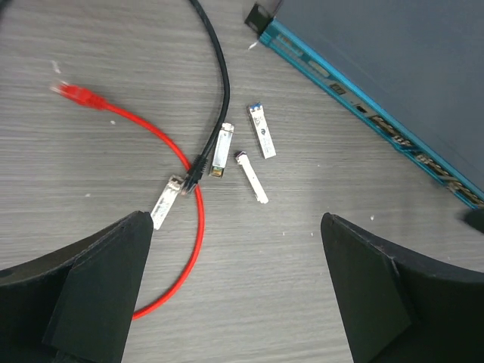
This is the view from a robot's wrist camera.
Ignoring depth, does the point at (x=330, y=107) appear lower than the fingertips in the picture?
No.
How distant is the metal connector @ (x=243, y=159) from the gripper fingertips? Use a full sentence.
The metal connector @ (x=243, y=159) is located 6.1 in from the end effector's fingertips.
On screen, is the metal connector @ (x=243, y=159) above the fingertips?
Yes.
